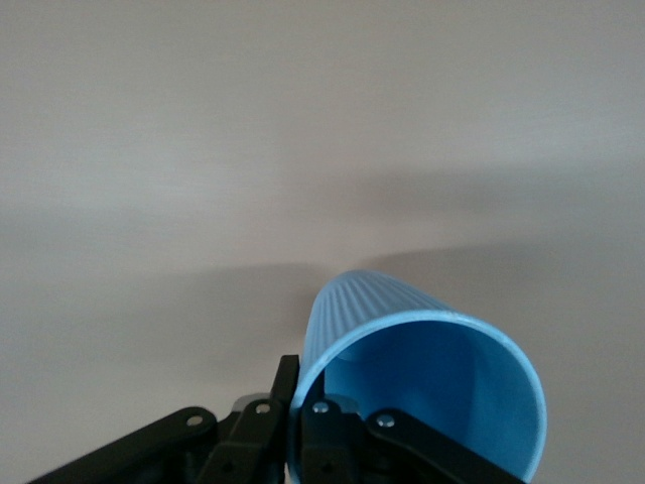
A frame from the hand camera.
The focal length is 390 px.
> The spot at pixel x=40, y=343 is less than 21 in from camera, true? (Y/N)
Y
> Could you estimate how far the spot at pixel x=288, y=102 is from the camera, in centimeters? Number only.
24.2
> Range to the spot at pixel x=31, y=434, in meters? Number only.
0.271
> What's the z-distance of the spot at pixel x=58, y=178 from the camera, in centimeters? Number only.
24.5
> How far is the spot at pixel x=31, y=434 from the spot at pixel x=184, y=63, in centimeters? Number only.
27.3
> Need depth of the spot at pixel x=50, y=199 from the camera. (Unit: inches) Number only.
9.7
